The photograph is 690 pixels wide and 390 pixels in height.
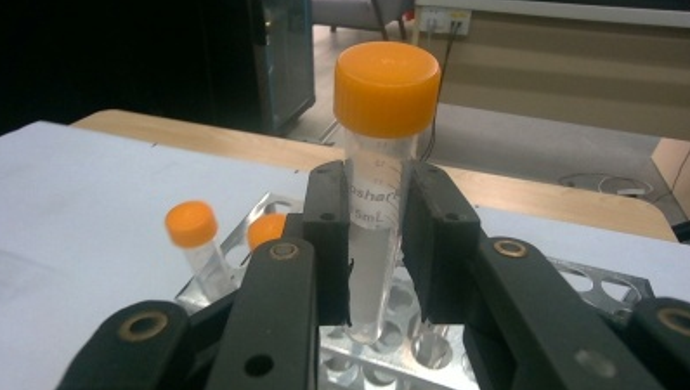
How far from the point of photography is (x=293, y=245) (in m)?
0.076

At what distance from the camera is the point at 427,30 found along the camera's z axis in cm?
135.7

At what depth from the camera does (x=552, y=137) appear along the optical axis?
1.958 meters

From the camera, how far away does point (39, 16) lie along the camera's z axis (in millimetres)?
861

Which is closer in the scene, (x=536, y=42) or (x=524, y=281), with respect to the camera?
(x=524, y=281)

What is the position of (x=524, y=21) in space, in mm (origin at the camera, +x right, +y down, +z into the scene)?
(586, -566, 1223)

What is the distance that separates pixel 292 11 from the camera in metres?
1.683

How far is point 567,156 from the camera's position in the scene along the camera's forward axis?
179.5cm

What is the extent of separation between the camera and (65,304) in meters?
0.280

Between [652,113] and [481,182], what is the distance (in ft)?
3.790

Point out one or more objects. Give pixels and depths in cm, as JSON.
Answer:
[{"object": "orange-capped tube", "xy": [380, 163], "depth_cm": 7.7}]

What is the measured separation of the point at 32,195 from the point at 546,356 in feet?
1.609

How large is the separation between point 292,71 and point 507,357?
1.872m

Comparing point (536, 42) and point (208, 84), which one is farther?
point (208, 84)

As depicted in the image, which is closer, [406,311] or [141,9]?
[406,311]

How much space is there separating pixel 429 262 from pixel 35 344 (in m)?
0.299

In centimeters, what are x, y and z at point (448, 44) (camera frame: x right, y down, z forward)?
(36.9, -53.9, 134.4)

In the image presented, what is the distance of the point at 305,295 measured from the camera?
62mm
